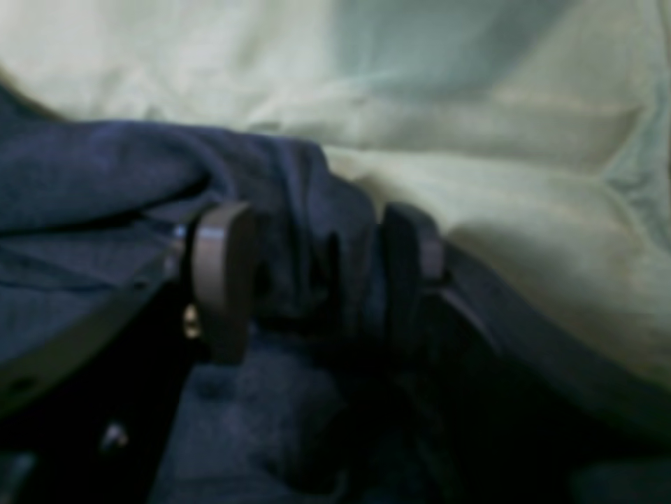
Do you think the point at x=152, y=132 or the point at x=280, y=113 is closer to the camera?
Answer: point at x=152, y=132
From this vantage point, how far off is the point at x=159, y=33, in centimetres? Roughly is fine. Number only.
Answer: 18
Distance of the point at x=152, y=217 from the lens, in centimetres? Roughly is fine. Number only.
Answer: 13
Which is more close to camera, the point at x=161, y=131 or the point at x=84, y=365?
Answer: point at x=84, y=365
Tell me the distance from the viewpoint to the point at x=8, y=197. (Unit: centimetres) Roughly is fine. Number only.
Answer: 13
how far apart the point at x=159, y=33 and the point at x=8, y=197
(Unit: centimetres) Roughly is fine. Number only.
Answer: 10
